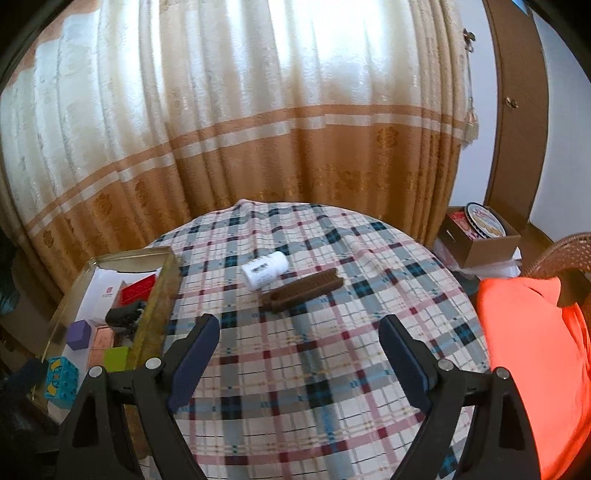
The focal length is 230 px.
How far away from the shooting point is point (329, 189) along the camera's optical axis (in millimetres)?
648

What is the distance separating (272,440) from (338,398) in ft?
0.23

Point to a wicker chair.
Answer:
[565, 254]

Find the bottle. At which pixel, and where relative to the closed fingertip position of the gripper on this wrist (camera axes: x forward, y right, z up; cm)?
(265, 271), offset (13.9, -4.0, 1.6)

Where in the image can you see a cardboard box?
[480, 236]

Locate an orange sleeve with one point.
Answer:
(532, 354)

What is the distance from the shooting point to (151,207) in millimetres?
572

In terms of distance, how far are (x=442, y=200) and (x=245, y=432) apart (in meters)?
0.87

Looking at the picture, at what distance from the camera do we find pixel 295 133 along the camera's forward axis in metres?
0.54

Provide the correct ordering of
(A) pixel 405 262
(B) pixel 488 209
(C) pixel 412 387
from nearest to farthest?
(C) pixel 412 387
(A) pixel 405 262
(B) pixel 488 209

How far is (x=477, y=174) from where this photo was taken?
0.83 metres

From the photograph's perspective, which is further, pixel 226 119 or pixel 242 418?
pixel 226 119

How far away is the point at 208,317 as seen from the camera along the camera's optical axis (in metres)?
0.10

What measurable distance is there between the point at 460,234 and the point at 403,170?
1.212 ft

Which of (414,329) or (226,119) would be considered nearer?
(414,329)

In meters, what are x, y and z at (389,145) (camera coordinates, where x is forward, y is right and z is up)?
(0.654, 0.307, 0.364)

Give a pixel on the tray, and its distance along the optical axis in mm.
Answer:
[155, 306], 220 mm

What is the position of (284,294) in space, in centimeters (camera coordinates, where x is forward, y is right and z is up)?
(25.6, -1.5, -4.5)

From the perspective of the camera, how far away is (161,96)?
15.61 inches

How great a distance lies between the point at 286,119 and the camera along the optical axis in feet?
1.53

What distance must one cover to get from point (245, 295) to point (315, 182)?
1.441 ft

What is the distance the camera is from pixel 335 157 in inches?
25.22
